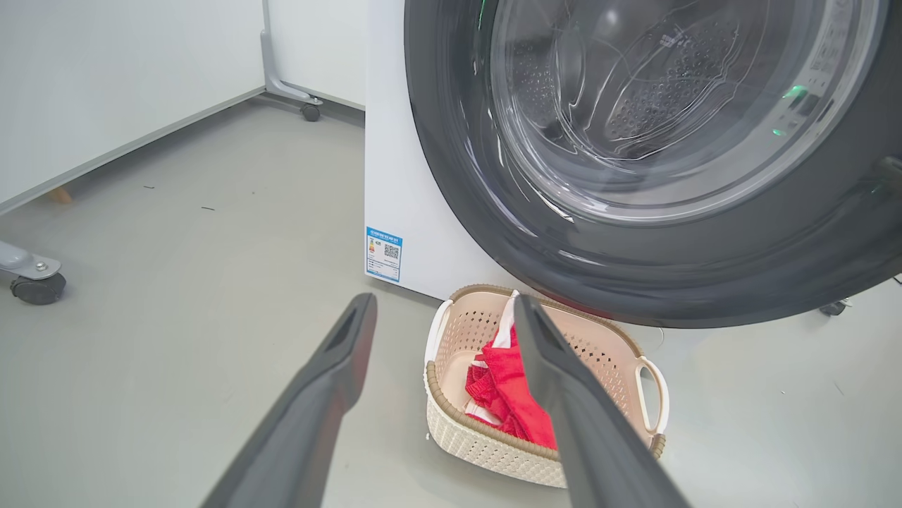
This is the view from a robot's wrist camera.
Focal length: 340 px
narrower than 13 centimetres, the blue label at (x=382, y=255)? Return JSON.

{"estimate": true}

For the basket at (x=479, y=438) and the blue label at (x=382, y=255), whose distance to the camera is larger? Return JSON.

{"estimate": "blue label"}

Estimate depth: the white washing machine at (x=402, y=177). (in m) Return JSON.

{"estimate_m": 0.479}

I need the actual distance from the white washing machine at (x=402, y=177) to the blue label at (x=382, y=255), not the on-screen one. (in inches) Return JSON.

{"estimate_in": 6.6}

